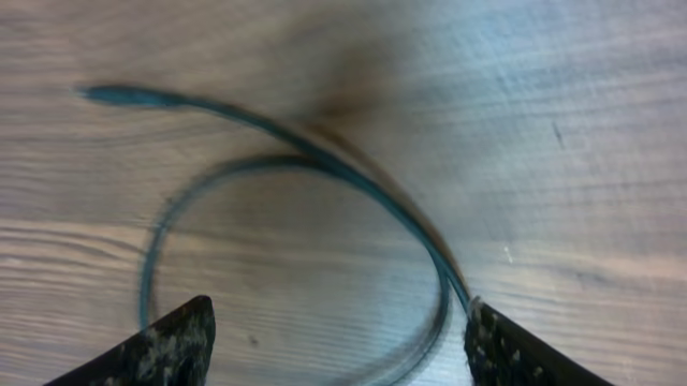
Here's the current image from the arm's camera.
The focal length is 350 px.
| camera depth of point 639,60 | 12 centimeters |
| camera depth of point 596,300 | 14 centimeters |
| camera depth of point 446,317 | 15 centimeters |
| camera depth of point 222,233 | 15 centimeters |
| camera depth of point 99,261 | 17 centimeters |
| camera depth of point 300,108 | 13 centimeters |
